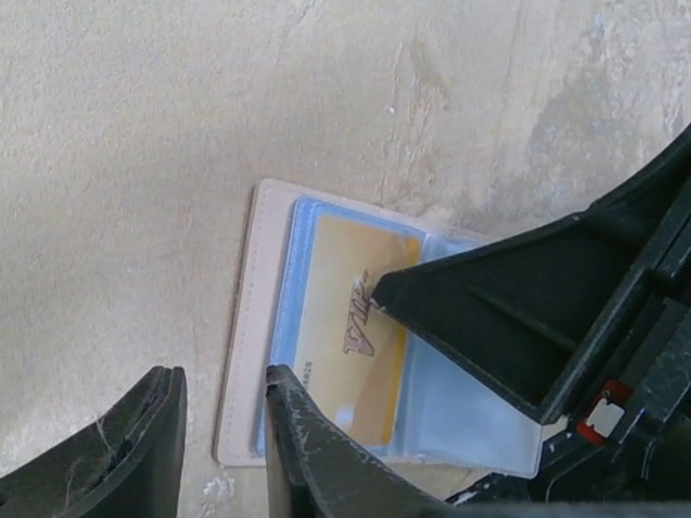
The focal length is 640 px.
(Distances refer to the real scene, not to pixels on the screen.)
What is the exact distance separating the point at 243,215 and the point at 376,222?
0.062 metres

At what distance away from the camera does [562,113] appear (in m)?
0.349

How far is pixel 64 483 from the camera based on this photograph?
0.243ft

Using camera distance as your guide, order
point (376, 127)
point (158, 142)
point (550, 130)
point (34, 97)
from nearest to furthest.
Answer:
1. point (34, 97)
2. point (158, 142)
3. point (376, 127)
4. point (550, 130)

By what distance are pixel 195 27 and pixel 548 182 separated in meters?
0.202

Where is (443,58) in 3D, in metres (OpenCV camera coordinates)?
(0.042, -0.088, 0.293)

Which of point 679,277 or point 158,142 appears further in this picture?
point 158,142

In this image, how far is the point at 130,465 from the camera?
0.082 metres

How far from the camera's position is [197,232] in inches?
8.58

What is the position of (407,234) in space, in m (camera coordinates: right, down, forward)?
(0.025, -0.010, 0.278)

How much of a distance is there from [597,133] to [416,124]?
5.34 inches

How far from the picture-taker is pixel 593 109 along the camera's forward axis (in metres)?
0.365

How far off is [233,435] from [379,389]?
2.67 inches

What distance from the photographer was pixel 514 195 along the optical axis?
325 millimetres

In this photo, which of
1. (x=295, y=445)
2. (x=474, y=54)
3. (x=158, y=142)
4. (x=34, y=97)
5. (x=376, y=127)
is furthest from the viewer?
(x=474, y=54)

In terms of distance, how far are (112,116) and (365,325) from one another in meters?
0.127

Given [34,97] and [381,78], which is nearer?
[34,97]

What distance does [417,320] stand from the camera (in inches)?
9.27

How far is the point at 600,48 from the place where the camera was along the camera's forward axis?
1.213ft

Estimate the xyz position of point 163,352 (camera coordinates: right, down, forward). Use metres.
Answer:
(-0.062, 0.032, 0.210)

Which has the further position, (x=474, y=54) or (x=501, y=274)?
(x=474, y=54)

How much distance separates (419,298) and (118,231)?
108 millimetres

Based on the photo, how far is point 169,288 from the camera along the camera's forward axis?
0.211 metres
